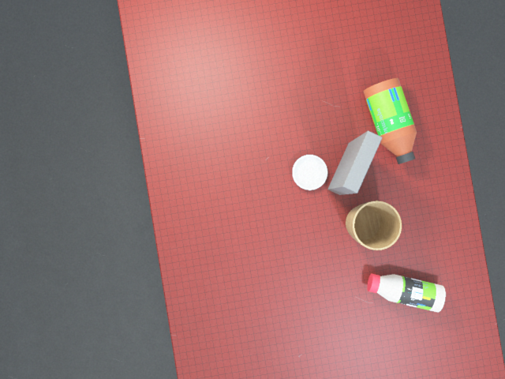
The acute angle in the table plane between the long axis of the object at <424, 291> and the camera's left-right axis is 13°.
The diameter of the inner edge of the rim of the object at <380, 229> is 7 cm.
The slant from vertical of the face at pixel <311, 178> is 89°.
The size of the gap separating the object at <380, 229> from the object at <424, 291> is 5 cm.
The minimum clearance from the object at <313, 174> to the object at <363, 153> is 1 cm.
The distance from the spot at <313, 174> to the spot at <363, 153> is 16 cm.
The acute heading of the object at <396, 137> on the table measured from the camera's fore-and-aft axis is 19°.
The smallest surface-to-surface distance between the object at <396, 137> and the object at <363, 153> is 3 cm.
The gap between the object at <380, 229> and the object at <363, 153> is 3 cm.
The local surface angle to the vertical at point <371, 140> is 90°.
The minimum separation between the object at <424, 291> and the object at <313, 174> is 17 cm.
